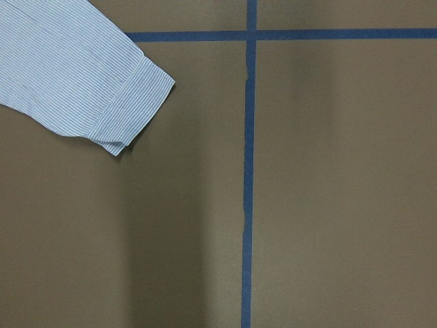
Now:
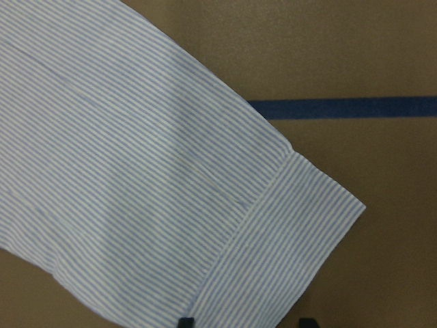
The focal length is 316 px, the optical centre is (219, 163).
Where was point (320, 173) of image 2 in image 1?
[156, 67]
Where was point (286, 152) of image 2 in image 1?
[141, 56]
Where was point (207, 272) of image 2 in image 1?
[103, 111]
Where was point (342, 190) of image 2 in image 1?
[165, 74]
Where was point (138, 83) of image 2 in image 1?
[71, 22]
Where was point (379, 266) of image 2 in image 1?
[183, 109]
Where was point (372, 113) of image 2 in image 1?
[180, 38]
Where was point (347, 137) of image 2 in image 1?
[169, 49]
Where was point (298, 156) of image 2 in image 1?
[146, 58]
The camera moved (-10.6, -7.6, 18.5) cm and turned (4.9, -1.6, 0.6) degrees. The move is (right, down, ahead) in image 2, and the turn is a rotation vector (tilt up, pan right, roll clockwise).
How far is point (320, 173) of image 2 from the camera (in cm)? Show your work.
Same point in image 1: (156, 67)
Lens distortion: small
Corrected for the turn = (156, 67) rotated by (-4.9, 1.6, -0.6) degrees = (166, 97)
Parallax in x = 166 − 320 = -154 px
Pixels from centre = 166 − 219 = -53 px
Depth = (focal length × move right − pixels from centre × move ahead) ÷ parallax = (316 × (-10.6) − (-53) × 18.5) ÷ (-154) = (-3349.6 − (-980.5)) ÷ (-154) = -2369.1 ÷ (-154) = 15.4 cm
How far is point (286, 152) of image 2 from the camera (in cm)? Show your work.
Same point in image 1: (141, 56)
Lens distortion: small
Corrected for the turn = (141, 56) rotated by (-4.9, 1.6, -0.6) degrees = (151, 87)
Parallax in x = 151 − 286 = -135 px
Pixels from centre = 151 − 219 = -68 px
Depth = (focal length × move right − pixels from centre × move ahead) ÷ parallax = (316 × (-10.6) − (-68) × 18.5) ÷ (-135) = (-3349.6 − (-1258)) ÷ (-135) = -2091.6 ÷ (-135) = 15.5 cm
